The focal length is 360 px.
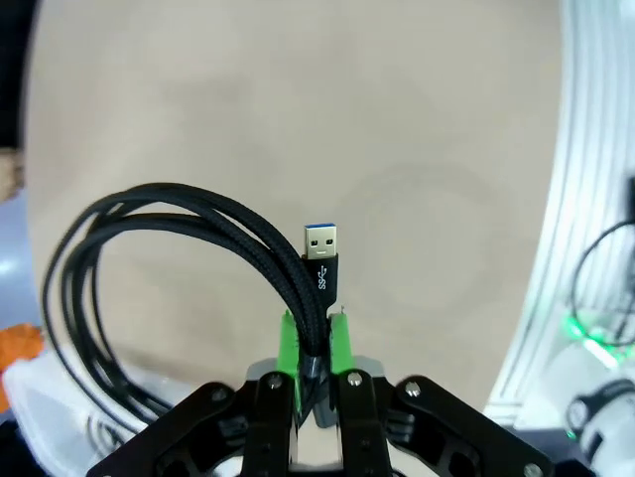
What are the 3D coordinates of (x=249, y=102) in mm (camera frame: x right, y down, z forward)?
(-59, -126, 299)

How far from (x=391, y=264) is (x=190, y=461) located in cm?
26.2

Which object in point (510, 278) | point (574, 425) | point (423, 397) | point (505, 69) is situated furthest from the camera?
point (574, 425)

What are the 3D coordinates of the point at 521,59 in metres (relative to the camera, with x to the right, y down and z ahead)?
(0.185, -0.167, 0.257)

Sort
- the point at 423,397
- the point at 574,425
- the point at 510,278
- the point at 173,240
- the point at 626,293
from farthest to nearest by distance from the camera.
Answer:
the point at 626,293, the point at 574,425, the point at 173,240, the point at 510,278, the point at 423,397

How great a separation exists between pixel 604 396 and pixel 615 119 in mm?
395

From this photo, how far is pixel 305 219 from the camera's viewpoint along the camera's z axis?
1.052 ft

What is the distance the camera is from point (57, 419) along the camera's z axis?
37.9 cm

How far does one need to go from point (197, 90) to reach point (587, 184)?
0.52 m

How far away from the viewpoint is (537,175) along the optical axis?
0.28 m

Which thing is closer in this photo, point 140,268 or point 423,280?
point 423,280

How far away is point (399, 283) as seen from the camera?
32.6 cm

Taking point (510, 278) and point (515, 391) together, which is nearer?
point (510, 278)

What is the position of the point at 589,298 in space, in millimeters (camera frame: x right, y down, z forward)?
(433, 85, 448)

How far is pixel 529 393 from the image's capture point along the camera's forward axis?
1.649 ft

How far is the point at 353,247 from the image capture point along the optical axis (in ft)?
1.06

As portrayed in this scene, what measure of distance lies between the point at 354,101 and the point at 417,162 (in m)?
0.07

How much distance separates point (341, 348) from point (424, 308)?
0.23m

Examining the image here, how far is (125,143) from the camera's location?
32.2 centimetres

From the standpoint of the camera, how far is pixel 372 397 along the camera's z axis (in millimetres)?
97

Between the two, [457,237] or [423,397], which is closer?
[423,397]

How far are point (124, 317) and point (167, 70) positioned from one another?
0.914 ft

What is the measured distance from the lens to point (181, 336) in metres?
0.37
